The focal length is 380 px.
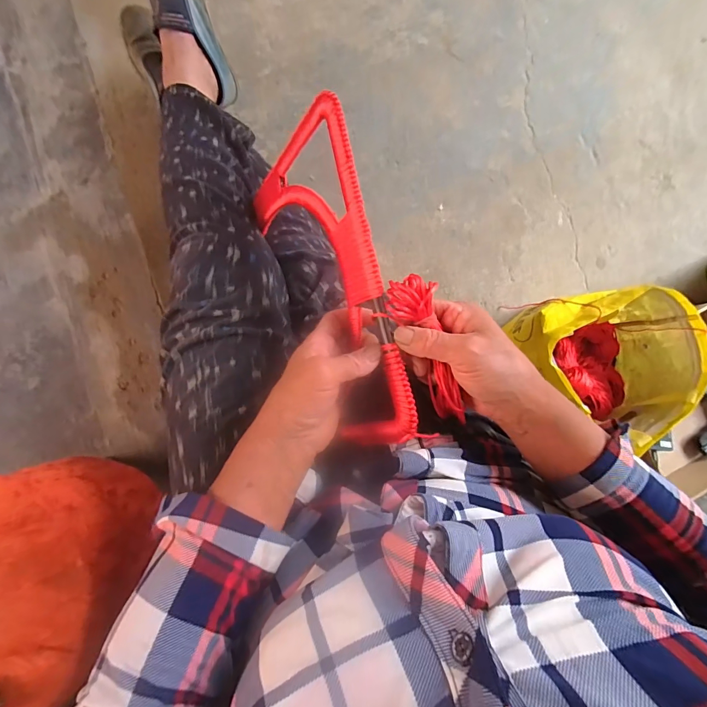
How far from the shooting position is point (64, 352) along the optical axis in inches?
28.55

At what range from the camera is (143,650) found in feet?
0.78

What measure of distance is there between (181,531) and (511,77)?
0.99 m

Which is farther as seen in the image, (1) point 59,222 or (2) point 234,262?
(1) point 59,222

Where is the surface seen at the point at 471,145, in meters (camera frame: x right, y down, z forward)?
(0.247, -0.434, 0.779)

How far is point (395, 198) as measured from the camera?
0.74 m

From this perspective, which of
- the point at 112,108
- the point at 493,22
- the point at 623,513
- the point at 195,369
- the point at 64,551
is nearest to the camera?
the point at 623,513

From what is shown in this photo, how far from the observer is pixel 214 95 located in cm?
58.4

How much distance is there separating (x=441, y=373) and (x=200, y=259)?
10.99 inches

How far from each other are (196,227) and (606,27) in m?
1.01

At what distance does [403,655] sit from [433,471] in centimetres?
14.6

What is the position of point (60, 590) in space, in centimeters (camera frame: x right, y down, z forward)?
(-35.5, 28.8, 46.1)

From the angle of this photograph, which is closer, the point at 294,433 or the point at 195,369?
the point at 294,433

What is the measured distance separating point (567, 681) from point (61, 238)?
3.032 feet

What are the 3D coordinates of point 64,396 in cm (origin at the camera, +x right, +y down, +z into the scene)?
(-55.2, 8.2, 72.5)

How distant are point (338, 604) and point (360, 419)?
0.940ft

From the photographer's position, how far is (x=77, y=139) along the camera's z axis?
692 mm

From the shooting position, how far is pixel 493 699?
0.562 ft

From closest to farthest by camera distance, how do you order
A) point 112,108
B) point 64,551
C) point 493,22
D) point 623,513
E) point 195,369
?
point 623,513, point 195,369, point 64,551, point 112,108, point 493,22

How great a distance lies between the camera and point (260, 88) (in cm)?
73.1

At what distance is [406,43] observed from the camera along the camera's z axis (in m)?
0.75

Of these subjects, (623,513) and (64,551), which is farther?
(64,551)

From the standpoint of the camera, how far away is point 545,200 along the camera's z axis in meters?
0.79
